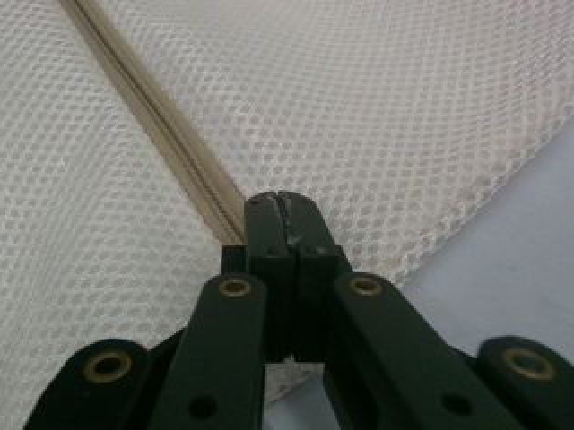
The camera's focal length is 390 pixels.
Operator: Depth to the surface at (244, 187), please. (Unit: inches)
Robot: 4.0 in
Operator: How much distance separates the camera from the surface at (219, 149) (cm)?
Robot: 10.9 cm
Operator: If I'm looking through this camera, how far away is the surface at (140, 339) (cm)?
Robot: 8.0 cm
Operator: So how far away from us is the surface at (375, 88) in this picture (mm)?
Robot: 129 mm
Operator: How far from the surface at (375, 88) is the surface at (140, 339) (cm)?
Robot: 10.3 cm
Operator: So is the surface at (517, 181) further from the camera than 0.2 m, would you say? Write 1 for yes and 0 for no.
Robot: 0
